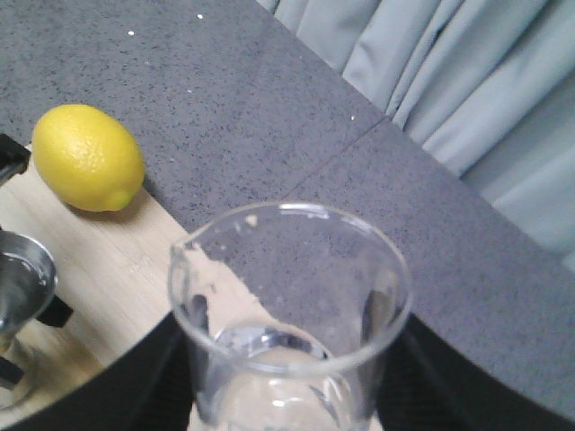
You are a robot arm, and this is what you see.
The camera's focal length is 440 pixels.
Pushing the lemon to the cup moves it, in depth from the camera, closer
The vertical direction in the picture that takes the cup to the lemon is up.
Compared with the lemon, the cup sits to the right in the photo.
